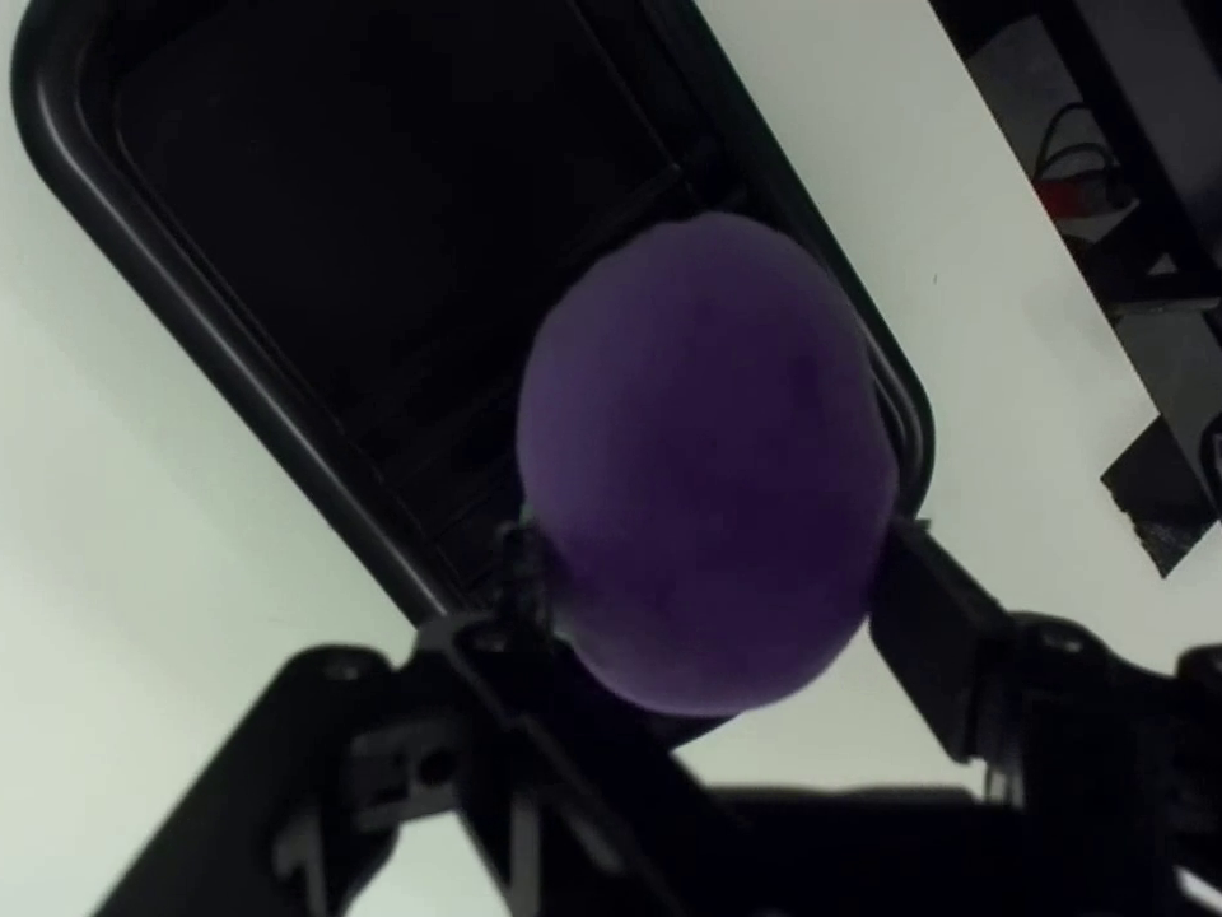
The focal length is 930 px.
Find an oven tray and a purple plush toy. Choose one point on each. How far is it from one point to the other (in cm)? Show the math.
Oven tray: at (369, 192), depth ~ 24.2 cm
Purple plush toy: at (705, 446), depth ~ 15.0 cm
Offset across the image ~ 9.8 cm
Depth offset = 24.2 - 15.0 = 9.2 cm
Distance = sqrt(offset across the image**2 + depth offset**2) = sqrt(9.8**2 + 9.2**2) = 13.4 cm
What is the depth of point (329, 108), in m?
0.237
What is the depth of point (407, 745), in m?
0.115
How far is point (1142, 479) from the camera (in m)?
0.330
